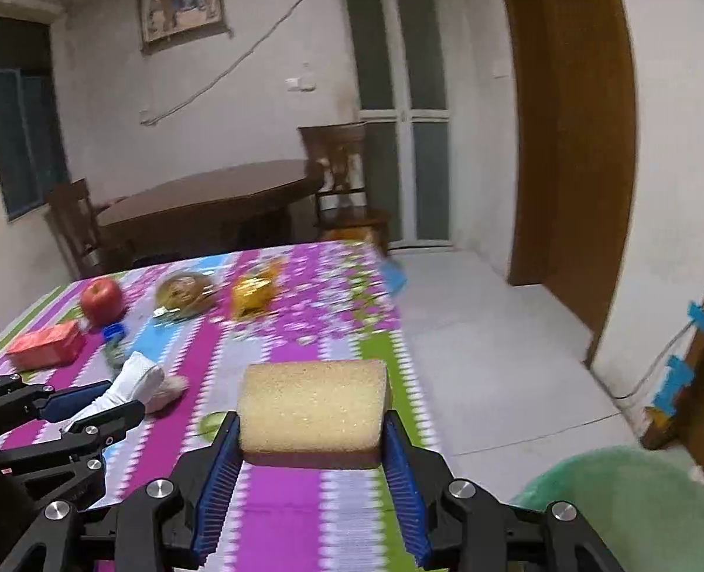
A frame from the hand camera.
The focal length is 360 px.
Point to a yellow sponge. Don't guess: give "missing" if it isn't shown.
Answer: (x=313, y=412)
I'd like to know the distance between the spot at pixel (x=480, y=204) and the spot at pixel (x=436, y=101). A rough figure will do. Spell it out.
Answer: eighty-one centimetres
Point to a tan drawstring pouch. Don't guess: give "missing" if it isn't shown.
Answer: missing
